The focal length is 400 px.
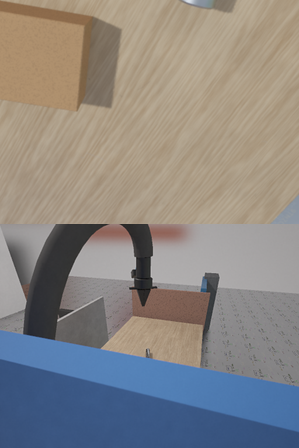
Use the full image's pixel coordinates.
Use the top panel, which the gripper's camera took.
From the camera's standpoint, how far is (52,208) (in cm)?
49.0

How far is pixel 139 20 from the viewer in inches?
15.19

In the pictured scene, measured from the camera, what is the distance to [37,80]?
1.226 feet

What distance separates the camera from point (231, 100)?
16.46 inches

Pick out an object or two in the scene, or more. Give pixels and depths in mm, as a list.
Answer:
- box (33, 54): 363 mm

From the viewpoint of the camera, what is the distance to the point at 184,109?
1.393 feet

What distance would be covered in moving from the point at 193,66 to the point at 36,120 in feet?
0.592

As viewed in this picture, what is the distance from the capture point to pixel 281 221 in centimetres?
128.9

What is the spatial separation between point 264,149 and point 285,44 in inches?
4.75

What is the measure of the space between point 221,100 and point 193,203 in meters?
0.138

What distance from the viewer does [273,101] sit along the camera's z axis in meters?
0.416

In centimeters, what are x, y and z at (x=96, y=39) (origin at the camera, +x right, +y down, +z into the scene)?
(-5.3, -7.3, 39.6)

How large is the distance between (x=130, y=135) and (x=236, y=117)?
118 mm

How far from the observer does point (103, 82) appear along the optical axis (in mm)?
416

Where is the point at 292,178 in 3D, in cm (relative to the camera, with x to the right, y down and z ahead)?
(16.5, 7.7, 45.7)
